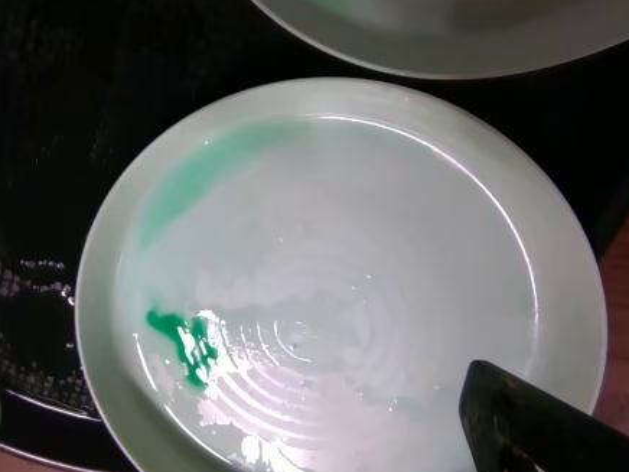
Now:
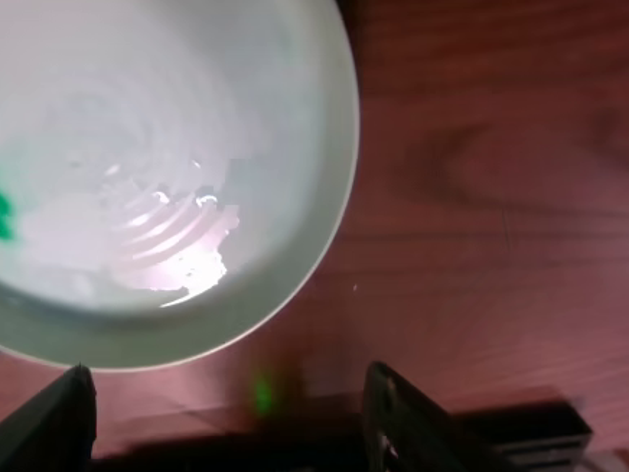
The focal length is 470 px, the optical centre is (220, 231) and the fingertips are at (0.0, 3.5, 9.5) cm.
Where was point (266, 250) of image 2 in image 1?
[443, 471]
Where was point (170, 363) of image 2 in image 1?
out of view
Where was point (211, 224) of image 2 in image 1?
[397, 432]
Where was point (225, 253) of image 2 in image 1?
[402, 461]
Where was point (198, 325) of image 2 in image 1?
out of view
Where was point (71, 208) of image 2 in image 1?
[271, 379]
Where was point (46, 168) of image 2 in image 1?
[264, 339]
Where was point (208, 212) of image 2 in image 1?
[398, 421]
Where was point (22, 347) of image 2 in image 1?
out of view
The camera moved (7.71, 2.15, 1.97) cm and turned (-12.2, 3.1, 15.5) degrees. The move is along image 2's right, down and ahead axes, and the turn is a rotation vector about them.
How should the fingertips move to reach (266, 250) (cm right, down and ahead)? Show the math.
Same point in image 1: (443, 471)
Lens distortion: small
Corrected for the turn = (443, 471) rotated by (12.2, -3.1, -15.5) degrees = (437, 296)
Parallax in x = 437 - 266 = 171 px
Pixels from centre = 437 - 220 = 217 px
Depth = (focal length × move right - pixels from centre × move ahead) / parallax = (470 × 7.71 - 217 × 1.97) / 171 = (3623.7 - 427.49) / 171 = 3196.21 / 171 = 18.7 cm
Right of the camera = (x - centre x) × depth / focal length = (266 - 220) × 18.7 / 470 = 1.8 cm
Down from the camera = (y - centre y) × depth / focal length = (250 - 231) × 18.7 / 470 = 0.8 cm
Offset = (right, down, depth) - fingertips = (1.8, 0.8, 18.7) - (0.0, 3.5, 9.5) = (1.8, -2.7, 9.2) cm
Would closing now pinch that exact spot? no
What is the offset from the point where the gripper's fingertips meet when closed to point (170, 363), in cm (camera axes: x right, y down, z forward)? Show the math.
Same point in image 1: out of view, so can't triangulate
Estimated depth ≈ 18.5 cm
Right of the camera = (x - centre x) × depth / focal length = (170 - 220) × 18.5 / 470 = -2.0 cm
Down from the camera = (y - centre y) × depth / focal length = (363 - 231) × 18.5 / 470 = 5.2 cm
Offset = (right, down, depth) - fingertips = (-2.0, 5.2, 18.5) - (0.0, 3.5, 9.5) = (-2.0, 1.7, 9.0) cm
Would closing now pinch that exact spot? no
